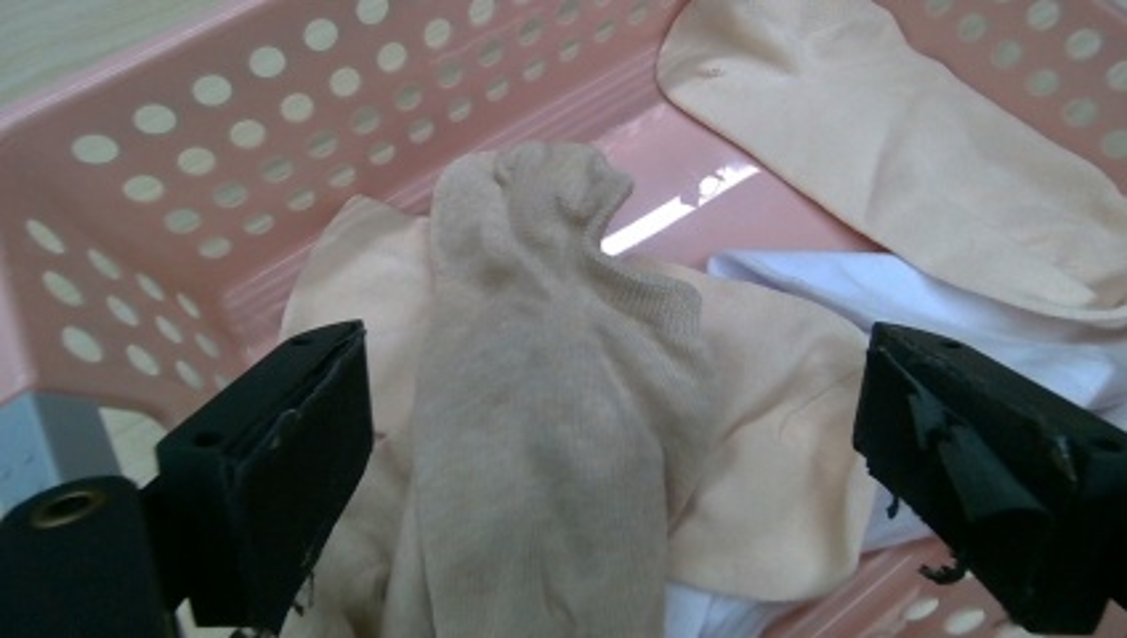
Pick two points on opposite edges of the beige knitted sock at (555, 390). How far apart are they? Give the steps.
Physical size ≈ 7.5 cm
Endpoints: (418, 390), (708, 390)
Size in pixels = 708 - 418 = 290 px
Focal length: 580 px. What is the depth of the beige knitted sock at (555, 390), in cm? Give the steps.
Depth = focal length · physical size / size in pixels = 580 · 7.5 / 290 = 15.0 cm
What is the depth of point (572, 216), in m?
0.151
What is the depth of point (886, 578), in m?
0.156
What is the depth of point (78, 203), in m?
0.141
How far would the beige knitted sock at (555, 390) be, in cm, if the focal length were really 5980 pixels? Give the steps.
Depth = focal length · physical size / size in pixels = 5980 · 7.5 / 290 = 154.7 cm
